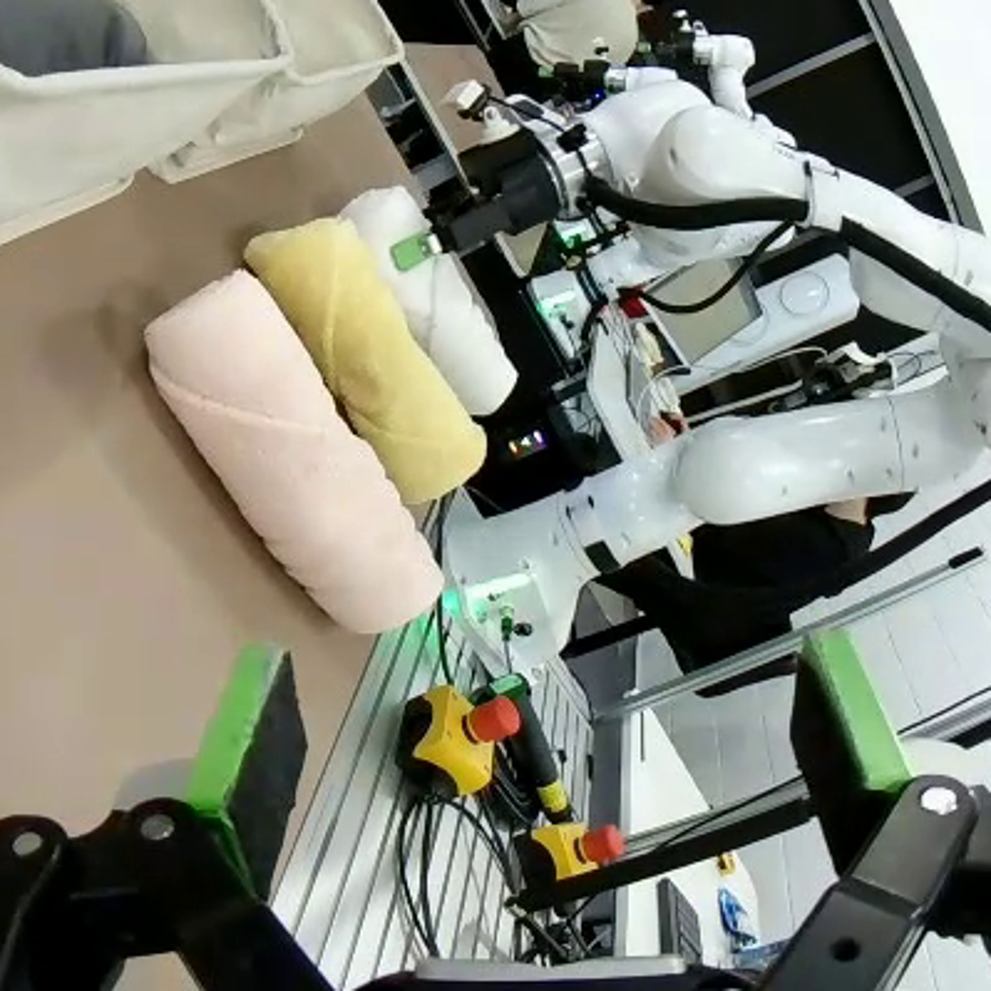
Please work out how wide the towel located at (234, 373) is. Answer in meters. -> I'd say 0.070 m.
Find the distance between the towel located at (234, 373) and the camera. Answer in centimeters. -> 43.4 cm.
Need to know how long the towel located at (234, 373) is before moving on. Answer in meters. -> 0.212 m, roughly.
